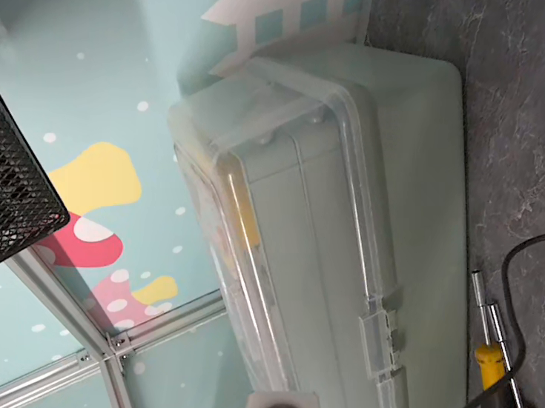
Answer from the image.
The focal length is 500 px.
Q: The spot at pixel (x=305, y=210) — depth, in millimetres? Answer in JSON.
A: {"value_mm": 399}
Q: From the camera, how far is the spot at pixel (x=171, y=259), in millimetres? Answer in JSON.
A: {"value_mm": 765}
Q: Find the distance between the spot at pixel (x=465, y=198) and the camera. [millimetres] Answer in JSON.
A: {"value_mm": 455}
Q: How much depth separates the spot at pixel (x=371, y=172) from the spot at pixel (x=364, y=30), in millimetres? Answer in JSON.
A: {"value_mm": 176}
